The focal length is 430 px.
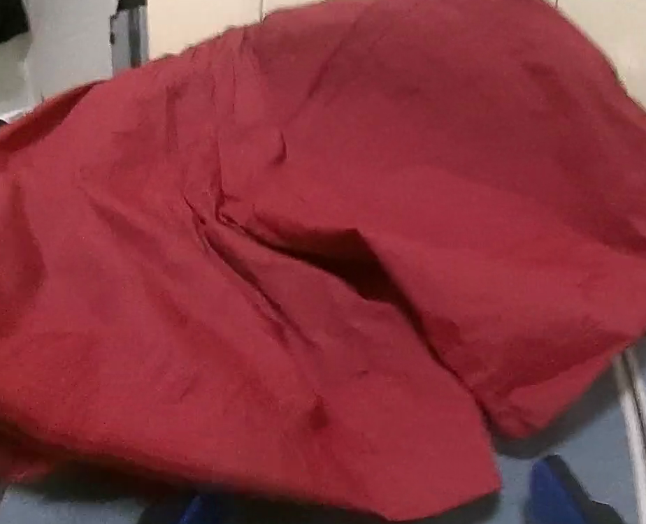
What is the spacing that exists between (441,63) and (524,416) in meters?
0.220

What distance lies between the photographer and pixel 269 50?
1.108 feet

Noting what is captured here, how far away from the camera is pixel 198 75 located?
1.115ft

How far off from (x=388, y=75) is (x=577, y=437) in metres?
0.239

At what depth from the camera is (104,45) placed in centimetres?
175.3

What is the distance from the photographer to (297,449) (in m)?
0.101

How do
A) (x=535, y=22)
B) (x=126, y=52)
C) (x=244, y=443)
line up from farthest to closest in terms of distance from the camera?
(x=126, y=52), (x=535, y=22), (x=244, y=443)

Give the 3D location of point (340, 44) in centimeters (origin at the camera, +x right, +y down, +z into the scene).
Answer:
(0.8, -16.3, 29.2)

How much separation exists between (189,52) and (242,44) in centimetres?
6.0

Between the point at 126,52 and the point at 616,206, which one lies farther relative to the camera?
the point at 126,52

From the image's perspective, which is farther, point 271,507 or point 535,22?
point 535,22

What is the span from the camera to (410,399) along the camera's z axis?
12.2 cm

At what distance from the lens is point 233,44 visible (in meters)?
0.360

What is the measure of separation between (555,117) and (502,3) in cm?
9.7

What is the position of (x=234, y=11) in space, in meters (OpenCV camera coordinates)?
(-0.275, -0.739, 1.093)

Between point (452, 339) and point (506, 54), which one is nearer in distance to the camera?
point (452, 339)

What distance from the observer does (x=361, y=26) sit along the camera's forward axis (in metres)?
0.283

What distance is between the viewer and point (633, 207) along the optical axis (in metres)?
0.193

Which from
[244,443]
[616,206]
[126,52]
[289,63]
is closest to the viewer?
[244,443]

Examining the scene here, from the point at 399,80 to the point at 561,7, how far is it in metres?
0.993

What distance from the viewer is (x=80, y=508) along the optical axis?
0.118 metres

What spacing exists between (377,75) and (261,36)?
0.474ft

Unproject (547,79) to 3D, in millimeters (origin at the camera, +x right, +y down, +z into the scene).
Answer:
(130, -119, 222)
